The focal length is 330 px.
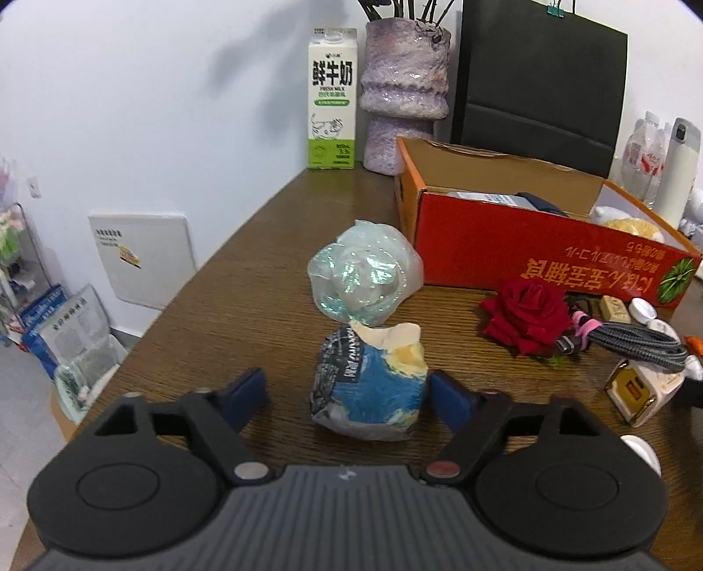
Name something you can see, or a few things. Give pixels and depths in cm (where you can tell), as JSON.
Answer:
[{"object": "milk carton", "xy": [332, 97], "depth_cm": 42.1}, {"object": "clear plastic ball", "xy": [365, 272]}]

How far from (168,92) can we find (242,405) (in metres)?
0.73

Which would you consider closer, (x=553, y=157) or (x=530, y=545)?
(x=530, y=545)

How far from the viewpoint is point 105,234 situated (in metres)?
0.80

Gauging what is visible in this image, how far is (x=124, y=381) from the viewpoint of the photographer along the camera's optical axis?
15.8 cm

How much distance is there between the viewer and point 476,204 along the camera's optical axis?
0.630 ft

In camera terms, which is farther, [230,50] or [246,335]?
[230,50]

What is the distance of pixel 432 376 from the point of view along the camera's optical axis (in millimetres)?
137

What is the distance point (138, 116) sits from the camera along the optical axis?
0.58 metres

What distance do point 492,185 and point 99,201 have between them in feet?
3.31

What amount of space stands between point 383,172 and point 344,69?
0.562 feet

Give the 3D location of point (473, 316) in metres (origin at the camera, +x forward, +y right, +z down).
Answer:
(0.213, 0.086, 0.015)

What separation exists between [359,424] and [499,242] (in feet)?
0.51

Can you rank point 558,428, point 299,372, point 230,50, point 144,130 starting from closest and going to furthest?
point 558,428
point 299,372
point 230,50
point 144,130

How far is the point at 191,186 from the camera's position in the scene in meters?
0.67

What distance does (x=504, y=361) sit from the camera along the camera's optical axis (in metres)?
0.18

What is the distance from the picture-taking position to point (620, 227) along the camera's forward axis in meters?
0.24

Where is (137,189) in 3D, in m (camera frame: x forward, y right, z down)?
(0.700, -0.553, -0.274)
